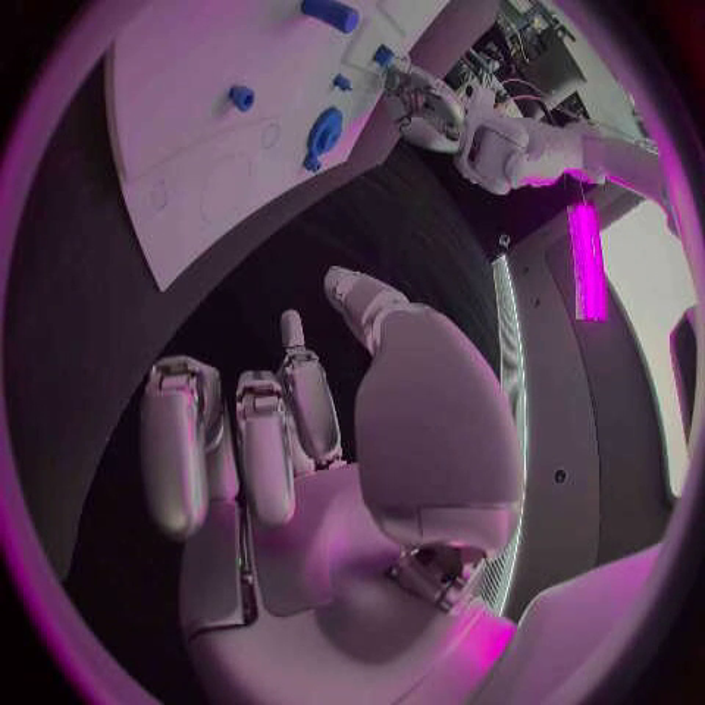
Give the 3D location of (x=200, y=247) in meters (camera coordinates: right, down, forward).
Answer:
(-0.155, -0.089, 0.164)

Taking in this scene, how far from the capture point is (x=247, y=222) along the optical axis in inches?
9.19

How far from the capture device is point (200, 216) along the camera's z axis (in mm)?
136

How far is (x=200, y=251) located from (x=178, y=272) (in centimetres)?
3.0

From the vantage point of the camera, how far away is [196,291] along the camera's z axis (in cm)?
21.2

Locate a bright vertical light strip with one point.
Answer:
(588, 257)

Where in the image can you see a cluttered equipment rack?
(536, 44)

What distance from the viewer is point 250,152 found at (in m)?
0.14

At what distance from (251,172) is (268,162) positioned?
0.02m

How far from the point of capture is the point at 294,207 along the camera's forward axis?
34.5 centimetres

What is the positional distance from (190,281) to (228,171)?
117mm

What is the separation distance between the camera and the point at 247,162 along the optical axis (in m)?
0.14

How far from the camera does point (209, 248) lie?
18.8 centimetres

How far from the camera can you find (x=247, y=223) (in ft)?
0.77

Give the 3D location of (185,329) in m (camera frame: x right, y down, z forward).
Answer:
(-0.230, -0.026, 0.227)
